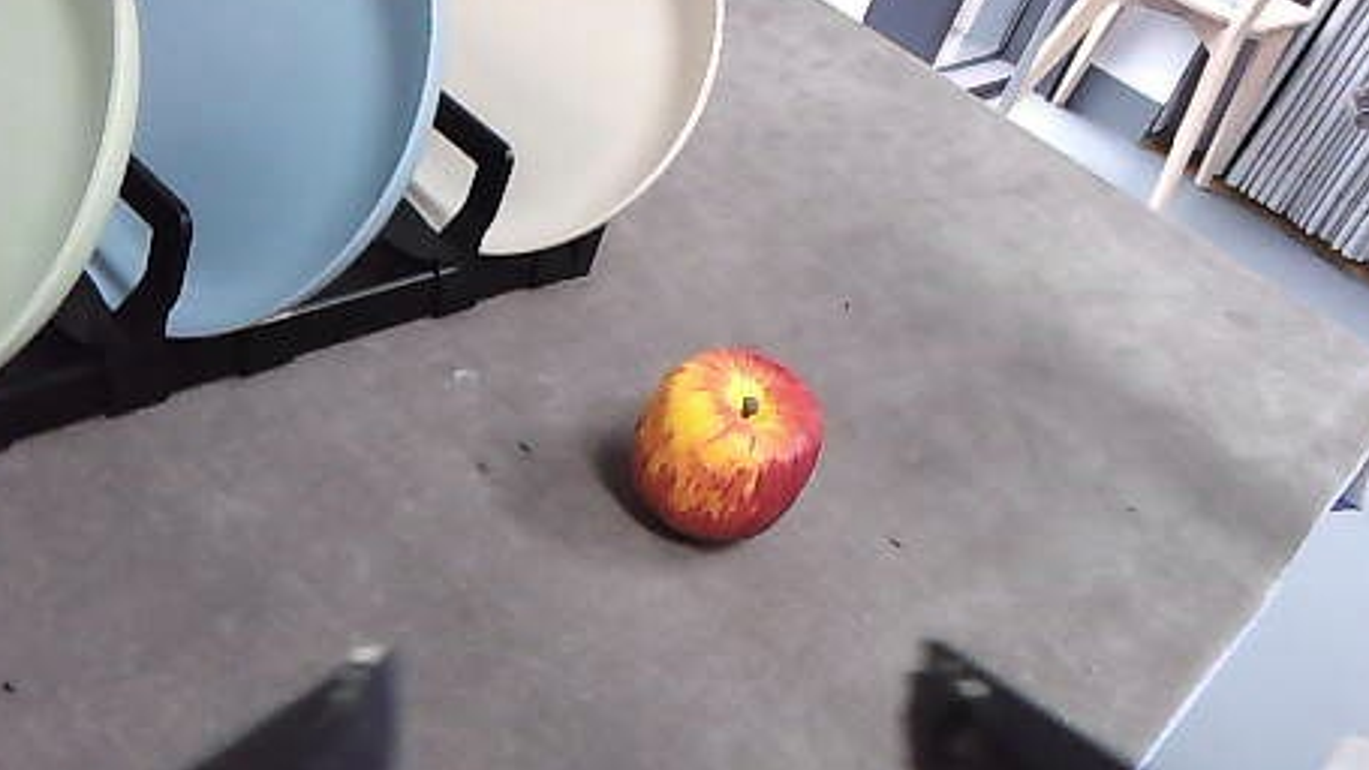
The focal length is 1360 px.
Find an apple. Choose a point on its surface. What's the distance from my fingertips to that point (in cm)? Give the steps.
Where the fingertips would meet: pixel (656, 693), depth ≈ 13.3 cm
Apple: pixel (732, 422), depth ≈ 51.5 cm
Forward = object depth - fingertip depth = 51.5 - 13.3 = 38.2 cm
Right of the fingertips ≈ 2.9 cm
Down from the fingertips ≈ -2.5 cm
Total distance = √(forward² + right² + down²) = √(38.2² + 2.9² + (-2.5)²) = 38.4 cm
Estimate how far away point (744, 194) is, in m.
0.813
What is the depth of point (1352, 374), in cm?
90.4
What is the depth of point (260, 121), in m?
0.519
